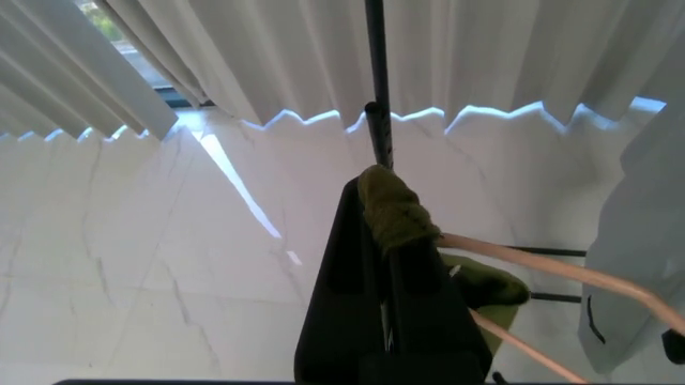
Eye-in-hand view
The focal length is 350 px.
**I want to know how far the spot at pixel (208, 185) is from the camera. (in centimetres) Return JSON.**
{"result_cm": 149.2}

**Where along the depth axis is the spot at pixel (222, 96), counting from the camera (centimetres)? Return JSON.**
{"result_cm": 155.0}

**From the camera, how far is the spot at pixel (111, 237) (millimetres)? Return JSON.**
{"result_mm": 1448}

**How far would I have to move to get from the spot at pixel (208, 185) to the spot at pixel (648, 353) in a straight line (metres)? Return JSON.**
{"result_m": 1.580}

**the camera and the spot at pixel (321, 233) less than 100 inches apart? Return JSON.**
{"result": true}

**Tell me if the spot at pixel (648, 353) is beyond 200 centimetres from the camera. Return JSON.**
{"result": false}

